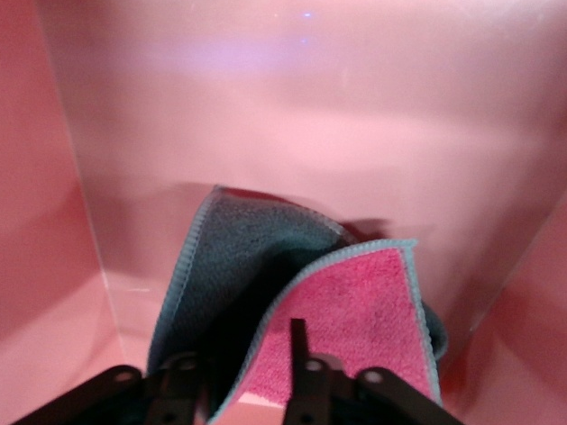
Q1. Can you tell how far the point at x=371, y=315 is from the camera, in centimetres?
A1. It's roughly 16.2 centimetres from the lens.

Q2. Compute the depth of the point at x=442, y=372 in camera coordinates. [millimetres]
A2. The point at x=442, y=372 sits about 228 millimetres away.

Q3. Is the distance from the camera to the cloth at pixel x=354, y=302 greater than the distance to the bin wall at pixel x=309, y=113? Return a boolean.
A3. true

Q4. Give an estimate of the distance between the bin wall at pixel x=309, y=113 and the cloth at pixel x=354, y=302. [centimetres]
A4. Just about 8.8 centimetres.

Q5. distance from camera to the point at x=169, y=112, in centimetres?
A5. Looks like 14.5 centimetres.

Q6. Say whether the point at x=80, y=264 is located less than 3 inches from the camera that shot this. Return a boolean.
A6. false

